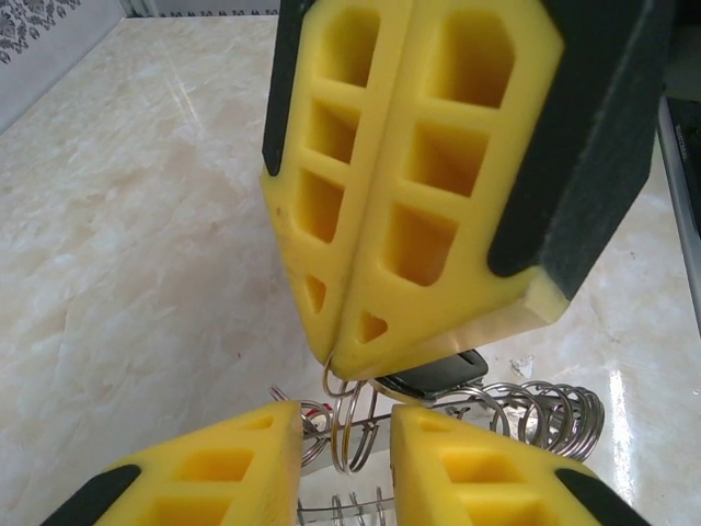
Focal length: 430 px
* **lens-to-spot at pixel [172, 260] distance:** 36.1 cm.
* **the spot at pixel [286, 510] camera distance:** 7.4 cm.
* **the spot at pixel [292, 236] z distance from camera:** 7.4 cm.
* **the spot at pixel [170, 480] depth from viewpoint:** 6.1 cm.
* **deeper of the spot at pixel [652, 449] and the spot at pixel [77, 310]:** The spot at pixel [77, 310].
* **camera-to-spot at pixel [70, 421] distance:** 29.0 cm.
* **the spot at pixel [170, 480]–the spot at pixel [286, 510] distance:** 2.3 cm.
